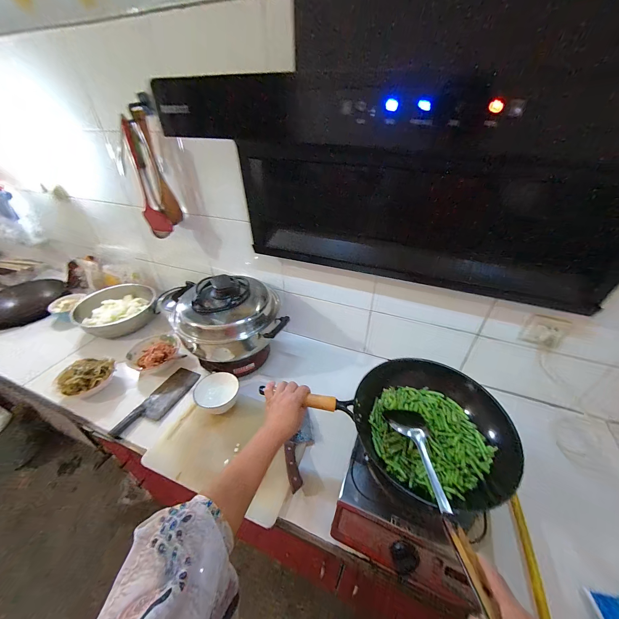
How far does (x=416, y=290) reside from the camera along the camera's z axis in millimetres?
855

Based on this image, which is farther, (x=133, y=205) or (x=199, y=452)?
(x=133, y=205)

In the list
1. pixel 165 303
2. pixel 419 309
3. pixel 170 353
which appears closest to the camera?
pixel 419 309

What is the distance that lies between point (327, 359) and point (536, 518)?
642 mm

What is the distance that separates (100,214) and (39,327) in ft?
1.847

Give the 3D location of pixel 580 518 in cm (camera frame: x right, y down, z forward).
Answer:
(62.3, 48.0, 61.5)

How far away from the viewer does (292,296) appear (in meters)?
1.029

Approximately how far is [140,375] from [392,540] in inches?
35.10

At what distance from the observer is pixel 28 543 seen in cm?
113.1

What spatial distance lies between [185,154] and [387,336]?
906mm

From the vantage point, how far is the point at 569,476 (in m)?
0.698

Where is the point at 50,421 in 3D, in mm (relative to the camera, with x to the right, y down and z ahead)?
(-1400, 605, 1445)

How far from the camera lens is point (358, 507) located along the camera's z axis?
21.59 inches

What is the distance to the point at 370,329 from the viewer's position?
0.959 m

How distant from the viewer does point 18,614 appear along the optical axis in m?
1.008

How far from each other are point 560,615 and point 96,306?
5.470ft

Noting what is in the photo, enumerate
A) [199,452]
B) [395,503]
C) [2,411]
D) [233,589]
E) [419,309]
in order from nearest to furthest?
[233,589] < [395,503] < [199,452] < [419,309] < [2,411]

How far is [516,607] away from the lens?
31.2 centimetres

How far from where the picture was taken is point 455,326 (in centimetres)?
83.6

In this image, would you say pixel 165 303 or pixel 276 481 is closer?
pixel 276 481

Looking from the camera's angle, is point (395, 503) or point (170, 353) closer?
point (395, 503)

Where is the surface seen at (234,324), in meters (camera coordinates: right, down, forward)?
(-0.234, 0.048, 0.833)

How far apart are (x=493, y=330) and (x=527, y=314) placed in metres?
0.093
